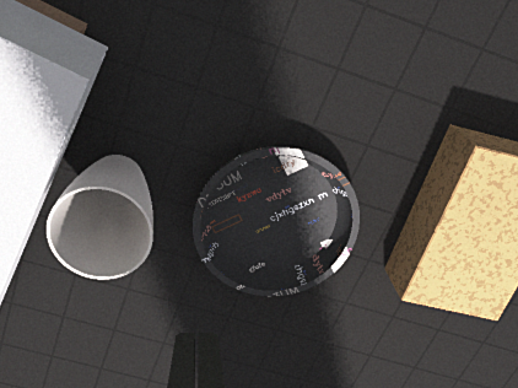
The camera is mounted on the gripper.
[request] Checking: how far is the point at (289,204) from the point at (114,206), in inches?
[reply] 4
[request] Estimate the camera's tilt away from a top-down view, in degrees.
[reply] 25
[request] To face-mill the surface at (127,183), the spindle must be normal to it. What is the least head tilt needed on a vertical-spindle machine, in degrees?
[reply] 85
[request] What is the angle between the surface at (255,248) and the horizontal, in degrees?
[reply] 0
